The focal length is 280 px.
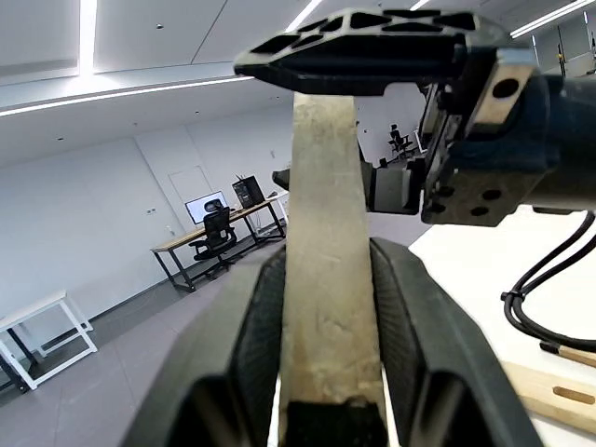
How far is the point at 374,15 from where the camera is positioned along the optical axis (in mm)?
104

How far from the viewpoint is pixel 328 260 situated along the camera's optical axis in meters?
0.088

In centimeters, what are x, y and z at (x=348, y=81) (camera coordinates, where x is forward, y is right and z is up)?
(10.4, 1.5, 5.8)

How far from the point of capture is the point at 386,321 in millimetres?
74

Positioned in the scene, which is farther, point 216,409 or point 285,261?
point 285,261

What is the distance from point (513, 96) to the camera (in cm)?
10.7

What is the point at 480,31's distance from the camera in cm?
10.6

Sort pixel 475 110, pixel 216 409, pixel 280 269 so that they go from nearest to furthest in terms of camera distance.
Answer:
pixel 216 409, pixel 280 269, pixel 475 110

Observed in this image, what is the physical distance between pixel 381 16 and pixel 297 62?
0.037 meters

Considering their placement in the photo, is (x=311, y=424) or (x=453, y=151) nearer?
(x=311, y=424)

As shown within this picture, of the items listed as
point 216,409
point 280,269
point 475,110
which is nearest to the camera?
point 216,409

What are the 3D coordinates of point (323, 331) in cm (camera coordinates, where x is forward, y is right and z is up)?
(7.8, 0.4, -2.6)

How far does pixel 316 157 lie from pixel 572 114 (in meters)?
0.119

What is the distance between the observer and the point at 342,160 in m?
0.105

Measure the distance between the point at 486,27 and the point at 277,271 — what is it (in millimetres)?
123

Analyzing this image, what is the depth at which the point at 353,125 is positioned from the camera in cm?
10.9

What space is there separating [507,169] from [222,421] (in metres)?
0.141

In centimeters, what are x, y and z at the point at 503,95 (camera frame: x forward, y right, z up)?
(10.8, 7.5, 5.5)

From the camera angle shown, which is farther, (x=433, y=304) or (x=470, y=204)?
(x=470, y=204)

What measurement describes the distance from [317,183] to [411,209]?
0.101m

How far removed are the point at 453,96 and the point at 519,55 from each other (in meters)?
0.024

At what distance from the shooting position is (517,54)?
9.9 centimetres

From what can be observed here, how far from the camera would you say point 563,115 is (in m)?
0.125
